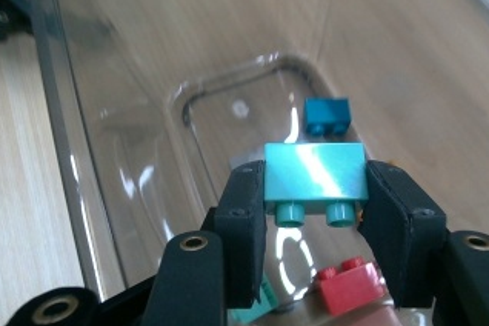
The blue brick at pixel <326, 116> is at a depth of 23.4 cm.
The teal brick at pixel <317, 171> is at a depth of 9.9 cm.
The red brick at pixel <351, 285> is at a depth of 17.7 cm.
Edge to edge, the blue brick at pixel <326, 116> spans 3.1 cm.
